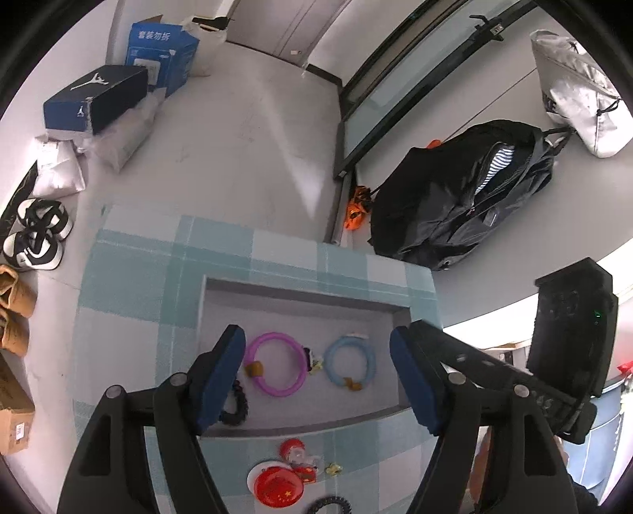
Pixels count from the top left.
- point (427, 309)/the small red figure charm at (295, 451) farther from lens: point (427, 309)
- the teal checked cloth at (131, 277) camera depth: 156 millimetres
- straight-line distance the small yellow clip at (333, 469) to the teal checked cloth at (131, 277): 247 millimetres
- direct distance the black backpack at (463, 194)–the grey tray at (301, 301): 326 millimetres
